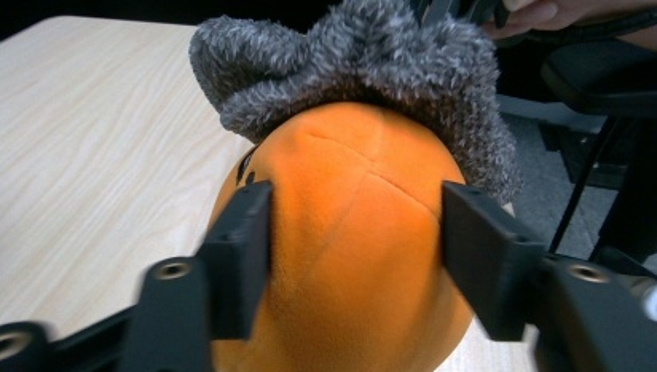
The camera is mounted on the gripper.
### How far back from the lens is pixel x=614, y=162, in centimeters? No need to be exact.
120 centimeters

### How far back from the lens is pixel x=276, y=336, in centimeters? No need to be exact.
8 centimeters

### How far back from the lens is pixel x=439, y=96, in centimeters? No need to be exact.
11 centimeters

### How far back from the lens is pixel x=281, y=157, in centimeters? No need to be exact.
9 centimeters

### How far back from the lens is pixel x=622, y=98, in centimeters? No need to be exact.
27 centimeters

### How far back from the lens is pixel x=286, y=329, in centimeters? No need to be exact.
8 centimeters

